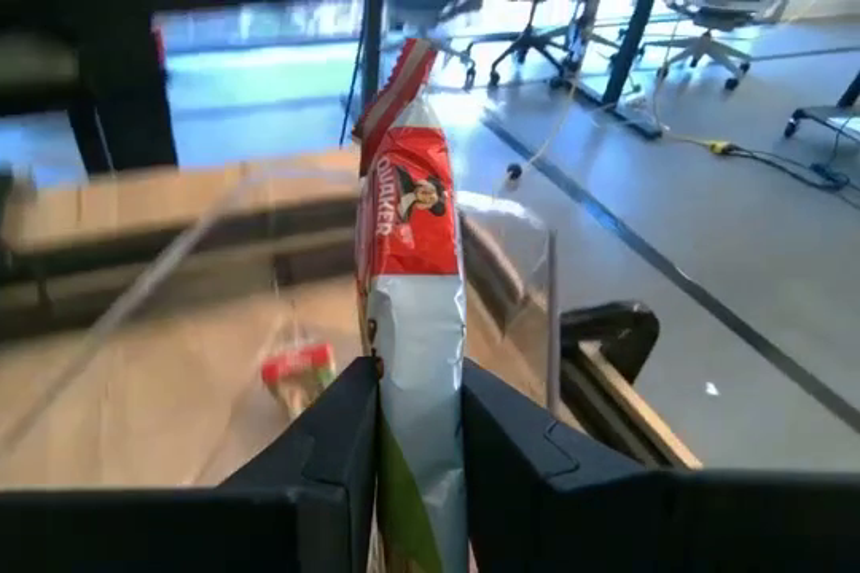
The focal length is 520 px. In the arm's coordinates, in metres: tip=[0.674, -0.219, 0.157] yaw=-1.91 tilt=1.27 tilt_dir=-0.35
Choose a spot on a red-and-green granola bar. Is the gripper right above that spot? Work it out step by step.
Red-and-green granola bar: at (414, 303)
Where the gripper would land: (410, 375)
Offset right in the image: about 0.000 m
Offset up in the image: about 0.001 m
Image right, in the arm's axes = (cos(yaw), sin(yaw)) = (cos(-1.91), sin(-1.91)) = (-0.333, -0.943)
Image up, in the arm's axes = (-sin(yaw), cos(yaw)) = (0.943, -0.333)
Move = offset right * image right + offset up * image up = 0.000 * (-0.333, -0.943) + 0.001 * (0.943, -0.333) = (0.001, 0.000) m
Target = tip + move = (0.674, -0.219) + (0.001, 0.000) = (0.675, -0.219) m
Distance to move = sqrt(0.001^2 + 0.000^2) = 0.001 m
Lined up (within 0.02 m)? 0.001 < 0.02, so yes
